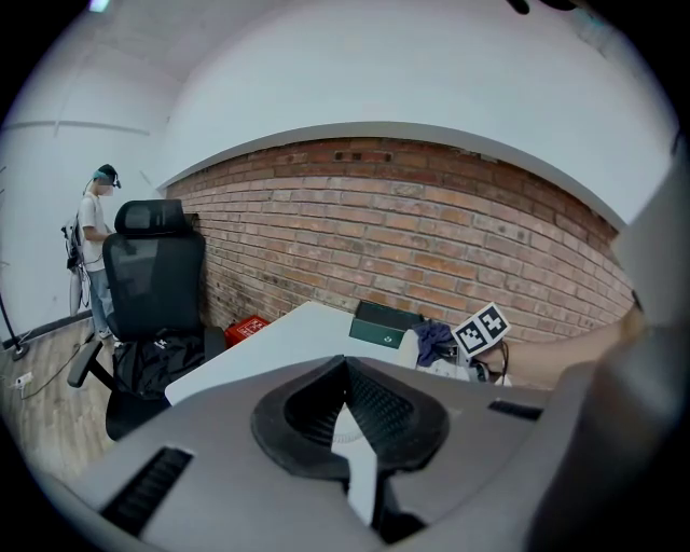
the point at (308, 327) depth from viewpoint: 0.535 meters.
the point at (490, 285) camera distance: 0.475 meters.
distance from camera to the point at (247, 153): 0.725 meters.
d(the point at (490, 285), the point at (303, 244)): 0.763 meters.
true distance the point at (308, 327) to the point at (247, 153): 1.003 meters.
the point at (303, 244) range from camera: 0.699 meters.
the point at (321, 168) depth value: 0.608 meters.
